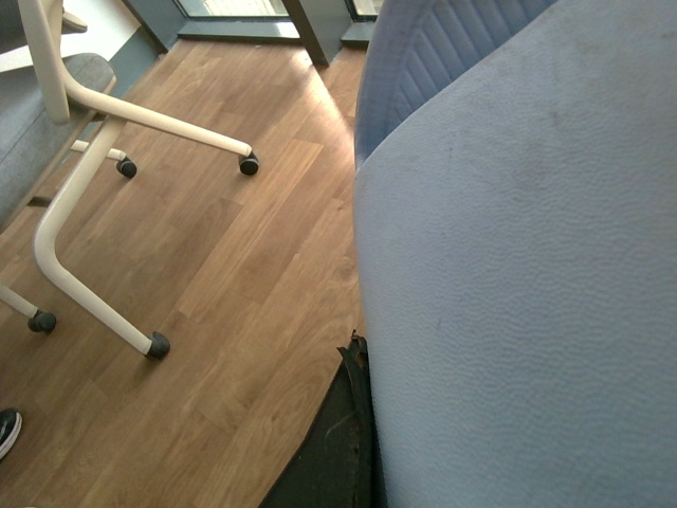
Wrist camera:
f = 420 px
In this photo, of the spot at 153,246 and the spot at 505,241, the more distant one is the spot at 153,246.
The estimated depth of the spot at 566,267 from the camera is 6.4 cm.
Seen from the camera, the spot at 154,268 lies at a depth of 99.3 cm.
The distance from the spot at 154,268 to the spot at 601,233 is 104.3 cm.
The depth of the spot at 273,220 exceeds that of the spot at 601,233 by 87.6 cm.
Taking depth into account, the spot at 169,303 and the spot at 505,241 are 94.5 cm apart.
